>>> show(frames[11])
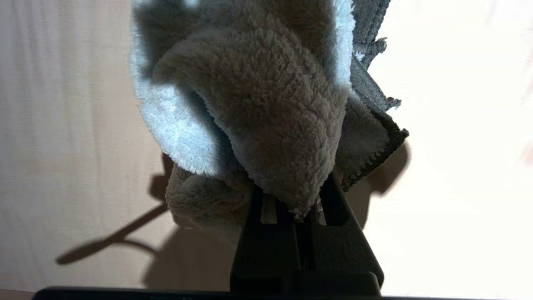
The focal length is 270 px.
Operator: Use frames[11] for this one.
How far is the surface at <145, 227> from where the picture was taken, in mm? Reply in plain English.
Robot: Estimated at 169 millimetres.
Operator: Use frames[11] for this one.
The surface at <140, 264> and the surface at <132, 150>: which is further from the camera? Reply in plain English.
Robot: The surface at <140, 264>.
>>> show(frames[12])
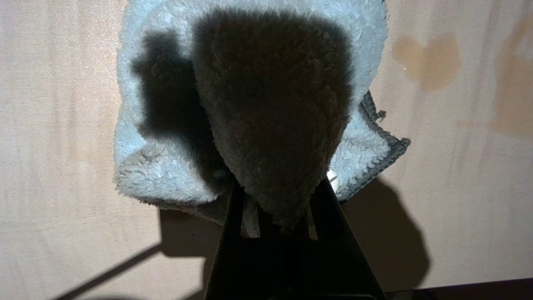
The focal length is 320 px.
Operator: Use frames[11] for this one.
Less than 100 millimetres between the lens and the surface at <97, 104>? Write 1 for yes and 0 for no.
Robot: 0
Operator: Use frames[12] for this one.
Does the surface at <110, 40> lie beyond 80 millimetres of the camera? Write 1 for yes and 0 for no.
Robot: 1
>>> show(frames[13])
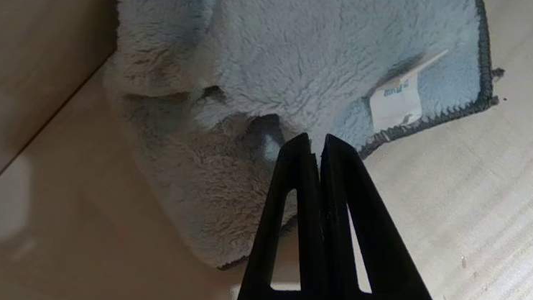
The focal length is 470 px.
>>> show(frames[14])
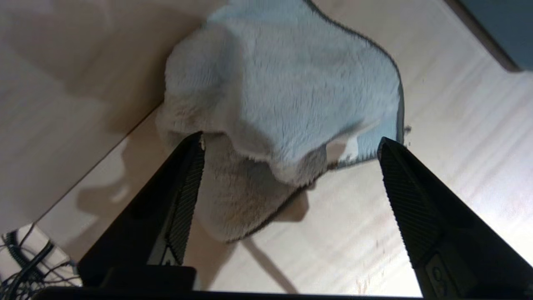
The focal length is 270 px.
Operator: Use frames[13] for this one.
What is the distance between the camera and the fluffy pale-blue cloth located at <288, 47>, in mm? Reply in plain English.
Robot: Roughly 141 millimetres.
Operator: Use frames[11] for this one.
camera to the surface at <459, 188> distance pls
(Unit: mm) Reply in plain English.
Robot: Around 153 millimetres.
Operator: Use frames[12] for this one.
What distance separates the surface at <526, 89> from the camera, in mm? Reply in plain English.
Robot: Depth: 206 millimetres.
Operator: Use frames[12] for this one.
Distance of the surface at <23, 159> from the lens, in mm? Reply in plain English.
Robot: Roughly 159 millimetres.
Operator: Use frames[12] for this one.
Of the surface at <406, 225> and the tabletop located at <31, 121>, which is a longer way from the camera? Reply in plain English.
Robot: The surface at <406, 225> is more distant.
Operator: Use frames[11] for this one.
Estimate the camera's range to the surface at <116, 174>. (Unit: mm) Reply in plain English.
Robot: Its depth is about 151 millimetres.
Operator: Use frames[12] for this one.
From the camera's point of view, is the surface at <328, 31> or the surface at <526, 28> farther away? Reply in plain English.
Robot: The surface at <526, 28> is the farther one.
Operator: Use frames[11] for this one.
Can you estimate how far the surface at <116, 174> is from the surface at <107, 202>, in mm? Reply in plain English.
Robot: Straight line: 21 millimetres.
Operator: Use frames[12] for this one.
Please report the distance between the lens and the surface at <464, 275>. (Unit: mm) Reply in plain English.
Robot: Close to 233 millimetres.
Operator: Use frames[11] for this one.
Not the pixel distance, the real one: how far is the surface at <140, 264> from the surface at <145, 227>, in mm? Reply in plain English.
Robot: The distance is about 36 millimetres.
